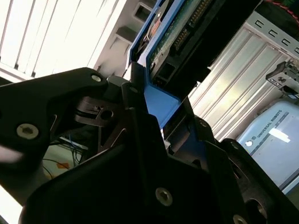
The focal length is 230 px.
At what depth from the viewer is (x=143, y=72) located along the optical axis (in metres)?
0.15

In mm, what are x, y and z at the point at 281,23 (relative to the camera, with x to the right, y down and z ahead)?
(164, -110, 285)

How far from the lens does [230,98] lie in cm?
52.8

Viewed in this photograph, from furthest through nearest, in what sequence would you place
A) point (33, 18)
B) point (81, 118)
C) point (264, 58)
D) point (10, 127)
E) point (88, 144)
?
point (88, 144), point (264, 58), point (33, 18), point (81, 118), point (10, 127)

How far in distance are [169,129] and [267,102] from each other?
470 millimetres

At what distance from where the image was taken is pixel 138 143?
0.266 feet

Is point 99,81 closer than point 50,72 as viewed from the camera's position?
Yes

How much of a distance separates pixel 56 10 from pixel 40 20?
0.04 m

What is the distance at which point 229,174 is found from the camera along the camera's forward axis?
3.64 inches

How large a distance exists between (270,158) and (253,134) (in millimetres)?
104

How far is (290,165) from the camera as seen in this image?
610 millimetres

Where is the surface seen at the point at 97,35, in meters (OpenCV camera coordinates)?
(-0.104, -0.155, 0.451)

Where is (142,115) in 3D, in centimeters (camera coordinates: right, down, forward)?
(-0.3, 0.1, 9.5)

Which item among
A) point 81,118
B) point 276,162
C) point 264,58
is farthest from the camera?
point 276,162

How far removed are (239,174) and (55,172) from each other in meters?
1.71

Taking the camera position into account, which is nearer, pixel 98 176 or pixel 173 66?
pixel 98 176

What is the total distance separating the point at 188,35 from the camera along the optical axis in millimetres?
118

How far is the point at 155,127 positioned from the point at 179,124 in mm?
46

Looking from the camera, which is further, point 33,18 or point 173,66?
point 33,18

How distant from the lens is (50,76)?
93 mm

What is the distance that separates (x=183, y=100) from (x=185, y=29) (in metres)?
0.04

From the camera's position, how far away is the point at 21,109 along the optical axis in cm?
7.2

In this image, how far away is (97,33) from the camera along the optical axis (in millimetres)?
448
